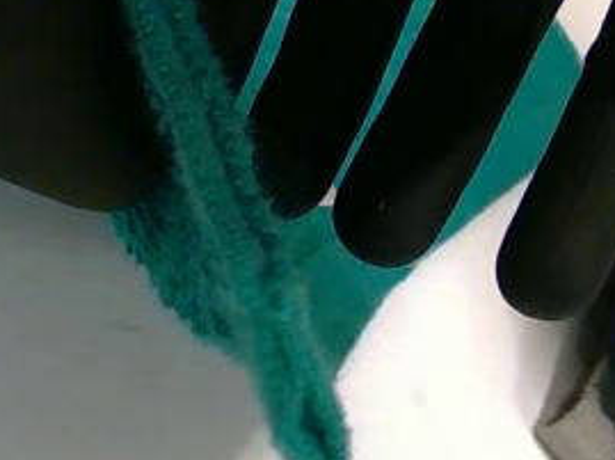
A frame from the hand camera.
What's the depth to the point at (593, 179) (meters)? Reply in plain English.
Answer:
Maybe 0.120 metres.
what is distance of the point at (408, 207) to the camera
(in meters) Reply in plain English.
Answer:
Its depth is about 0.128 metres.
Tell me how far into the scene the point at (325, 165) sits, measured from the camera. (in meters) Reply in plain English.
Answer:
0.136 metres, roughly.
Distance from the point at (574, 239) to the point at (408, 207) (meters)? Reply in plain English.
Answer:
They're about 0.023 metres apart.
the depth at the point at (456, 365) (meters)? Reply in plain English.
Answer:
It's 0.264 metres away.
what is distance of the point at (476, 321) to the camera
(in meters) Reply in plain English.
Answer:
About 0.282 metres.
